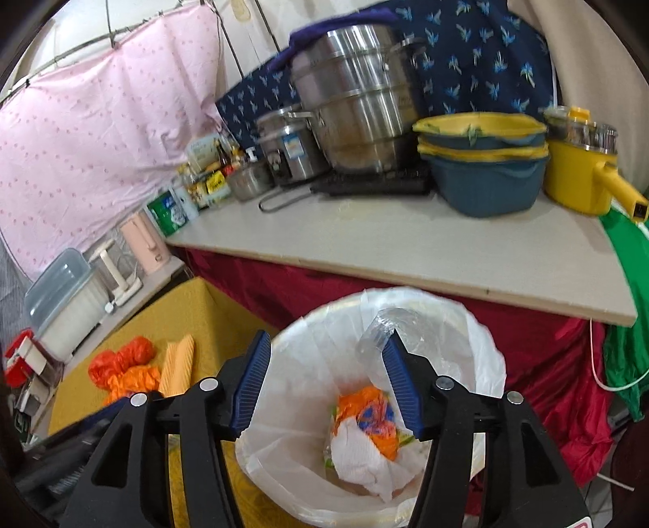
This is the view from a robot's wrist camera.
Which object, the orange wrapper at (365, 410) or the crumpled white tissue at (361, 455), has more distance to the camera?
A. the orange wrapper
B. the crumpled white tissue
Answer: A
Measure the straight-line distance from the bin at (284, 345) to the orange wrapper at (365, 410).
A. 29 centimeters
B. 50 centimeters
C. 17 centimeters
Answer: C
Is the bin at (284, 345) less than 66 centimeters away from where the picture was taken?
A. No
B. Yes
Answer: B
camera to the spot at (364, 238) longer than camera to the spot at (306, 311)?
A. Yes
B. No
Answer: B
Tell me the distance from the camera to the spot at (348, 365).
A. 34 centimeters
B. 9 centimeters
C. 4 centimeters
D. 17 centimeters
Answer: A
